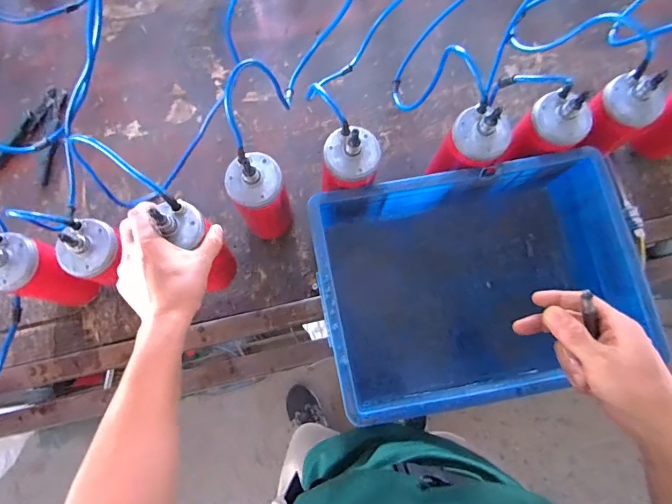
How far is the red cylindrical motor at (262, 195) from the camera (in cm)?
61.7
